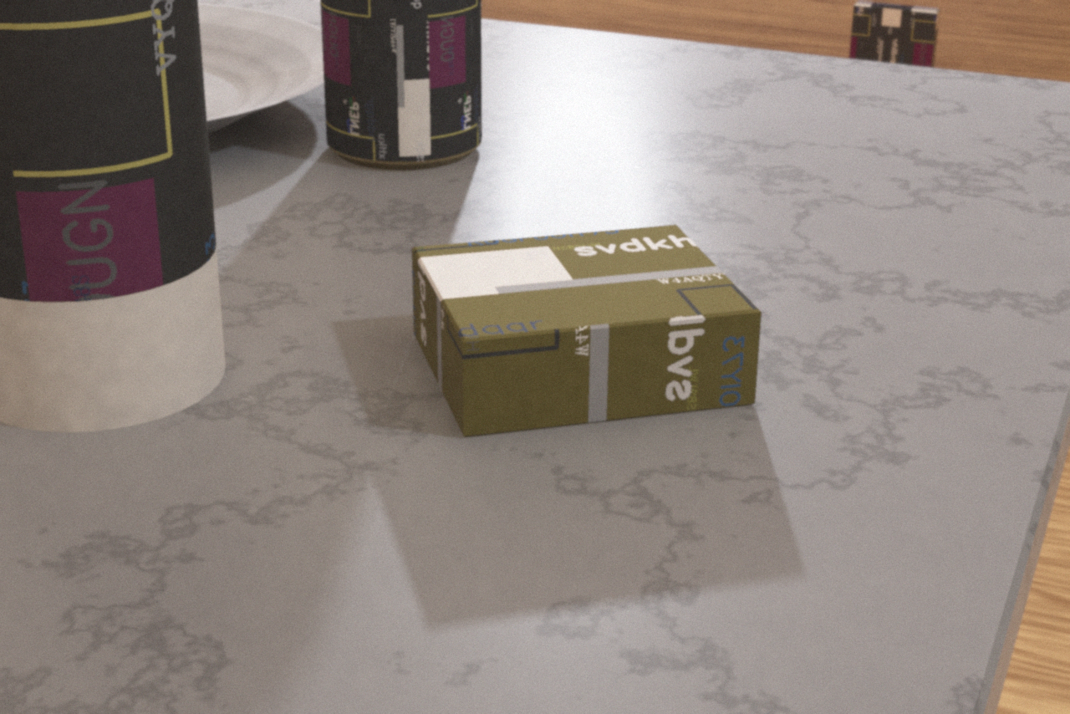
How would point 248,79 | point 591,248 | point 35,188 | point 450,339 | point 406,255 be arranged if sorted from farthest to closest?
point 248,79
point 406,255
point 591,248
point 450,339
point 35,188

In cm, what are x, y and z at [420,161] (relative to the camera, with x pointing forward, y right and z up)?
(68.3, -4.7, 8.0)

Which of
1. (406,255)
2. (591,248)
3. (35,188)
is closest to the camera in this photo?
(35,188)

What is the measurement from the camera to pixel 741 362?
1.593 ft

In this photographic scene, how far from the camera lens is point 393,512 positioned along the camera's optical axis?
434mm

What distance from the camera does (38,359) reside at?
1.524 feet

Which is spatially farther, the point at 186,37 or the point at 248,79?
the point at 248,79

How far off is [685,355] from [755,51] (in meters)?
0.426

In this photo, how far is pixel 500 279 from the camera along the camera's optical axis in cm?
49.9

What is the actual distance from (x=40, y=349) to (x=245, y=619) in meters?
0.120

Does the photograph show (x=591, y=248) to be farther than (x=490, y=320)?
Yes

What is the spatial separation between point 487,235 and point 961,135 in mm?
244

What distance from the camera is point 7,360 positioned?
468mm

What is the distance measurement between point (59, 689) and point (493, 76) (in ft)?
1.670

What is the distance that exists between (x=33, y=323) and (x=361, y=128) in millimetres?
244

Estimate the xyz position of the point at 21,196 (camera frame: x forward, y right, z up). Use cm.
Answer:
(44.4, -13.7, 4.3)

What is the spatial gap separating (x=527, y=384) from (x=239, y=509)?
89mm

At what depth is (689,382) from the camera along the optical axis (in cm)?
48.4

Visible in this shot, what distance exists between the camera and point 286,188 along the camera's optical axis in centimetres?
66.6

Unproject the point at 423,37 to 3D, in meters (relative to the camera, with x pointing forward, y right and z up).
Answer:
(0.662, -0.044, 0.127)

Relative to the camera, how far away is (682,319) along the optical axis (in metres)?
0.475

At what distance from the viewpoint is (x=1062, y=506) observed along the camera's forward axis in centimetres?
204.9

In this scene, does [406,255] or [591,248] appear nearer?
[591,248]
